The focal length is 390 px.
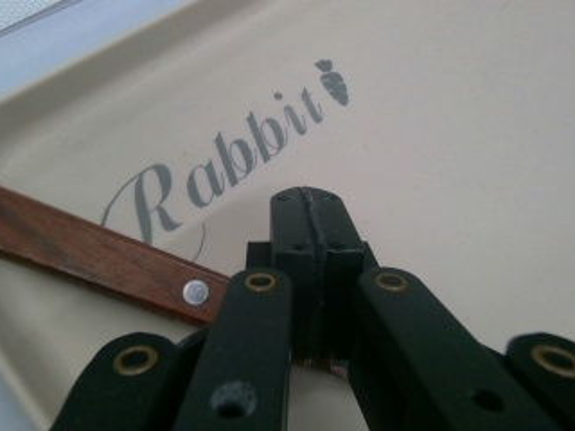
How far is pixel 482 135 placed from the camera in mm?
142

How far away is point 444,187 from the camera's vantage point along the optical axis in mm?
131

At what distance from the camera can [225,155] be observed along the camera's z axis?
0.391 feet

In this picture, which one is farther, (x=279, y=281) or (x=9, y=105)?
(x=9, y=105)

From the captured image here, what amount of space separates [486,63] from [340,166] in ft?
0.262

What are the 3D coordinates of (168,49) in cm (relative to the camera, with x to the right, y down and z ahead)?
(-4.0, -5.5, 12.6)

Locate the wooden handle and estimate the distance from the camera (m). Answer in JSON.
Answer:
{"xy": [83, 250], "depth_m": 0.094}

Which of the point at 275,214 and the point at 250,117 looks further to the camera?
the point at 250,117

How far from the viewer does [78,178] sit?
4.23 inches

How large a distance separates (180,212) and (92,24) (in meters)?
0.080

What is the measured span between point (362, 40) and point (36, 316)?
14.0cm

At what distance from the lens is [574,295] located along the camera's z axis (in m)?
0.126

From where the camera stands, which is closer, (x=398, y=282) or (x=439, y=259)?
(x=398, y=282)

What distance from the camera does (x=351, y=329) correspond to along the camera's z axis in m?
0.082

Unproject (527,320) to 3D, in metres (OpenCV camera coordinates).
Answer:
(0.071, 0.031, 0.120)

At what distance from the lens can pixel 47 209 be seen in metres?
0.095

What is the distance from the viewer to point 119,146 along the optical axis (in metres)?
0.113
